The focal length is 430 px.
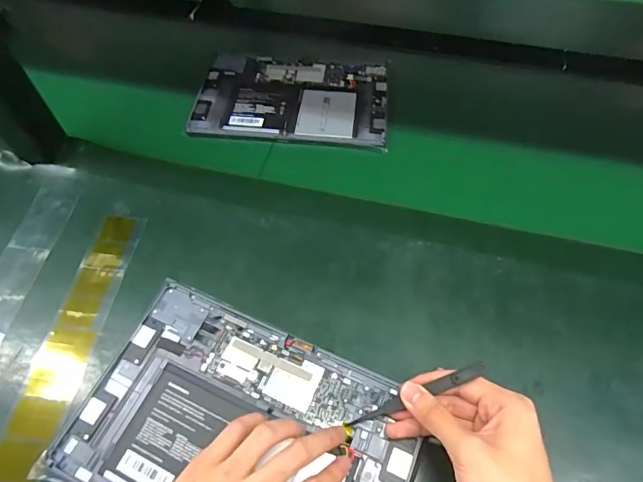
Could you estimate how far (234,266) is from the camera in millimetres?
437

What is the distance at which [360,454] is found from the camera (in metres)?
0.33

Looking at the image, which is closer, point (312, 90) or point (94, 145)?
point (94, 145)

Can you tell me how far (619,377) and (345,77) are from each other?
46.9 centimetres

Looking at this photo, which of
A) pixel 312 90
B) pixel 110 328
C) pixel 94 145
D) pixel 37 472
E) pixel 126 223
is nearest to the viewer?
pixel 37 472

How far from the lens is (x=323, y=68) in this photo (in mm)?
606

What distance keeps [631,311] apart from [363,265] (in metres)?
0.25

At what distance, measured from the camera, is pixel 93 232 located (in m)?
0.46

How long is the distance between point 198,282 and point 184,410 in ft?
0.42

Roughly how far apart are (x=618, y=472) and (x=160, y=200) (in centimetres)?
49.5

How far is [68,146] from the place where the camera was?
1.695 feet

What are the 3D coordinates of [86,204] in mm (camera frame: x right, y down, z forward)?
(-266, -42, 483)

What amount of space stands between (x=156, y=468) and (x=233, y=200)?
0.27 metres

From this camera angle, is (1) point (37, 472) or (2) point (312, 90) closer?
(1) point (37, 472)

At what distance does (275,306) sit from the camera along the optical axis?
0.41 meters

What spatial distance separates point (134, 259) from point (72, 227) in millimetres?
87

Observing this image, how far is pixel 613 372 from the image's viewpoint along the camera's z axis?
1.230 feet

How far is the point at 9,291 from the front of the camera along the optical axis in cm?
43.2

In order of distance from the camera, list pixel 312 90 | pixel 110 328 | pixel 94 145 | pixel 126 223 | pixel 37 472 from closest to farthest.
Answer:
pixel 37 472 → pixel 110 328 → pixel 126 223 → pixel 94 145 → pixel 312 90

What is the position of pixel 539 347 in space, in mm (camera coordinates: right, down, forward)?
(199, 97, 387)

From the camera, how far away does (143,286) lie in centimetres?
42.7

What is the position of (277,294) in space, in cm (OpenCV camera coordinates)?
(-4.3, 5.3, 41.9)

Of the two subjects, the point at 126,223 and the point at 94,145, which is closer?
the point at 126,223
